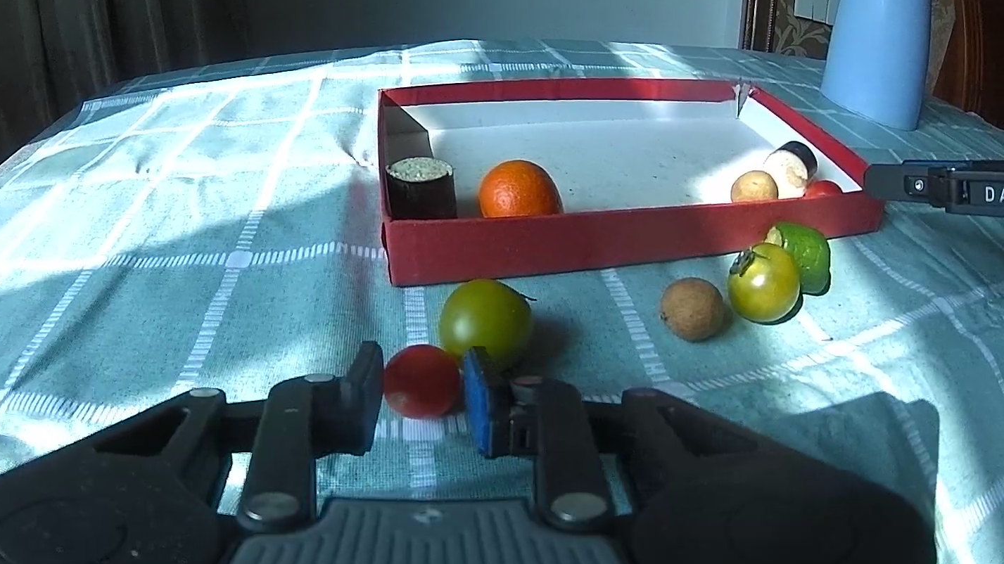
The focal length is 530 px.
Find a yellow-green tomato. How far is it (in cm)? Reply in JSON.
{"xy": [763, 283], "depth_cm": 18.7}
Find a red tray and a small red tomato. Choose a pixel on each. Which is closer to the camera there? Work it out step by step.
Red tray: at (618, 245), depth ≈ 22.8 cm
Small red tomato: at (422, 382), depth ≈ 16.0 cm
Depths: 16.0 < 22.8
Closer to the camera: small red tomato
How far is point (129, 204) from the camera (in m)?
0.310
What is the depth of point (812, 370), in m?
0.167
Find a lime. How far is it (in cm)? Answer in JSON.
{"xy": [805, 255], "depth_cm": 20.0}
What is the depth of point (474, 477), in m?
0.145
